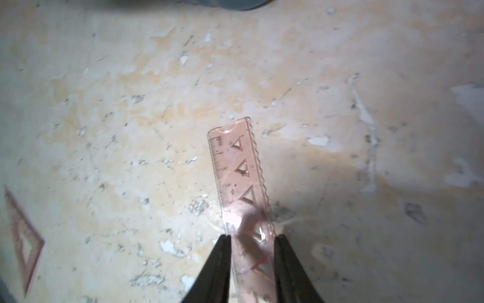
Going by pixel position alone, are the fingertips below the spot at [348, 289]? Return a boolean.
false

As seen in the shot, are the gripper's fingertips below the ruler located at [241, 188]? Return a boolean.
true

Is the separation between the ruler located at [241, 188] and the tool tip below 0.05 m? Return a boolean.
true

